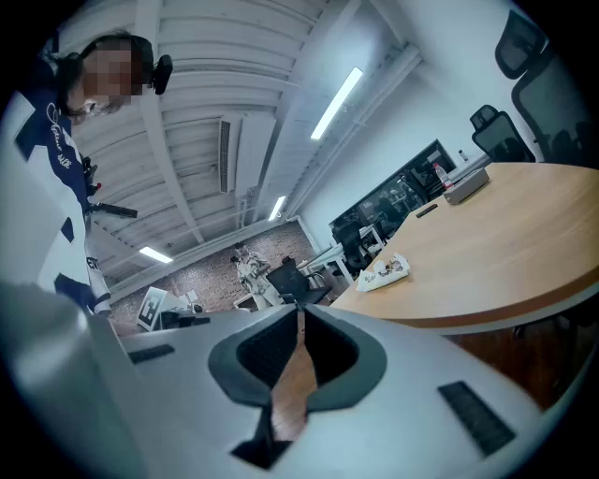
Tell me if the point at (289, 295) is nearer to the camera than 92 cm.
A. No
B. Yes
A.
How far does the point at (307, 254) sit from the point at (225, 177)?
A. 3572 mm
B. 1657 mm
A.
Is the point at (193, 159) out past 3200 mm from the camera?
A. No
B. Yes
A.
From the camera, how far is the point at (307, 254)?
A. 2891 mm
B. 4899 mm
B.
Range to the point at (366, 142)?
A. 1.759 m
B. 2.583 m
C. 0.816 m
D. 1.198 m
B.
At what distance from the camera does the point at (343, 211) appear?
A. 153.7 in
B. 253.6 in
A.
